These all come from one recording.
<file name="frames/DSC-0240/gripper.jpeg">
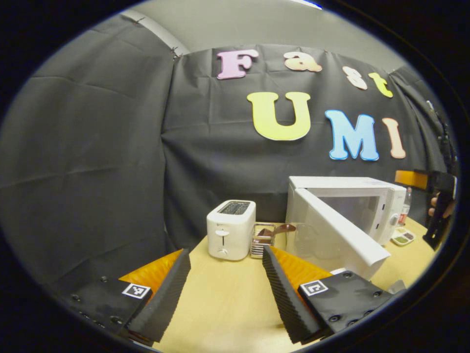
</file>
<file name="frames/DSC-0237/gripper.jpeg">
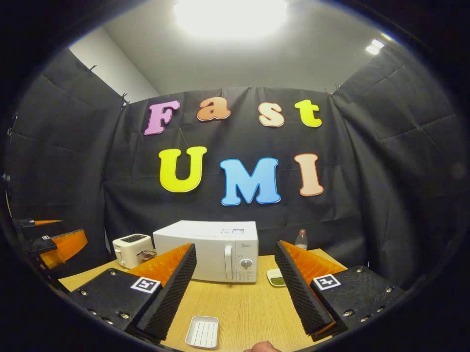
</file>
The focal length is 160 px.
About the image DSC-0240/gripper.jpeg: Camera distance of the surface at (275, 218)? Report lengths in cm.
78.1 cm
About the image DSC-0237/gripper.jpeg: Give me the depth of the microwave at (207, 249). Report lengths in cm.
50.2 cm
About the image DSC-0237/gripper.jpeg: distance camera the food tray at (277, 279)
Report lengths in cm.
48.6 cm
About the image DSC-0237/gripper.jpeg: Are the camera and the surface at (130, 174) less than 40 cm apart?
no
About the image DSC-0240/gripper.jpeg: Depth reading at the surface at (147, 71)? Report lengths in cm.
60.4 cm
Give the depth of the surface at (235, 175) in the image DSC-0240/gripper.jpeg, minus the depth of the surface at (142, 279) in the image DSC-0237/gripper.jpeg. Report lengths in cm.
71.6 cm
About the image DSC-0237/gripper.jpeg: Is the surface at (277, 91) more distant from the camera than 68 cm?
yes
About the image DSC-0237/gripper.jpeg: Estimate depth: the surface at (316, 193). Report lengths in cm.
86.6 cm
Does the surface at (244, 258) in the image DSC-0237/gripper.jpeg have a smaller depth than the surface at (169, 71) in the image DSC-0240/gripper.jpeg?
yes
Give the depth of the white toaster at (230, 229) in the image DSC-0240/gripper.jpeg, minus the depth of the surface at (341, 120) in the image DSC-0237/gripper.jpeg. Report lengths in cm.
-47.6 cm
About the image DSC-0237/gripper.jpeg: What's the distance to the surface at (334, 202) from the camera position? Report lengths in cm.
83.5 cm
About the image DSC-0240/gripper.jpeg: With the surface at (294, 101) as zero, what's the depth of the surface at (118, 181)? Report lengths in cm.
-20.2 cm
